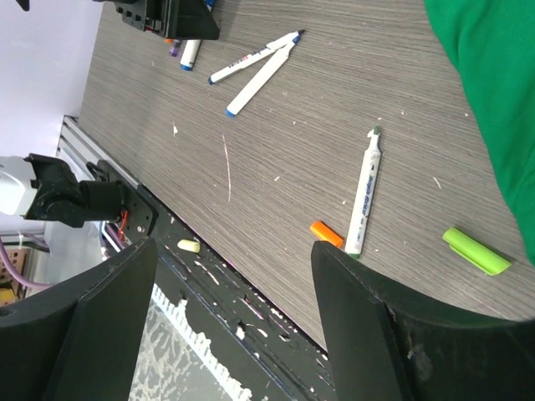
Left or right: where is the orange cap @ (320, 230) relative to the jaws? Right
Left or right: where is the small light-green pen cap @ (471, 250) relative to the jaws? Right
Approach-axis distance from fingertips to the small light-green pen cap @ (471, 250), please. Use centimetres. 4.9 cm
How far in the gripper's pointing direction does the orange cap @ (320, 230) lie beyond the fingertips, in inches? 4.2 in
